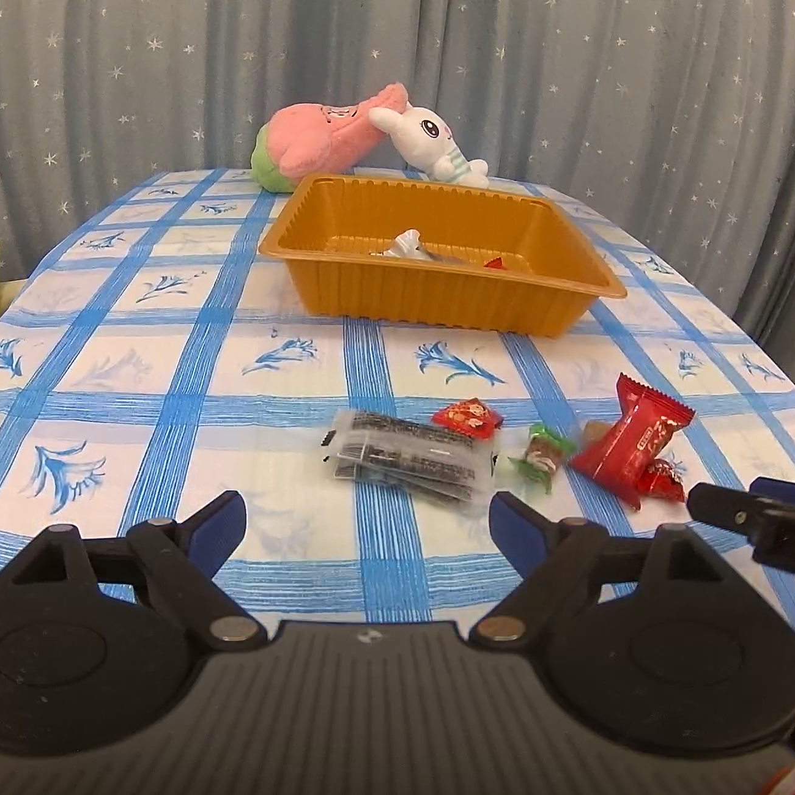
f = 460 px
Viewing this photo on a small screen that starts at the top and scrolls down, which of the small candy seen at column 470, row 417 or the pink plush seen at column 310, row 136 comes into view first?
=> the pink plush
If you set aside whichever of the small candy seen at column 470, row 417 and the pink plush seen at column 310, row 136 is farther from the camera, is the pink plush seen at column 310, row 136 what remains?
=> no
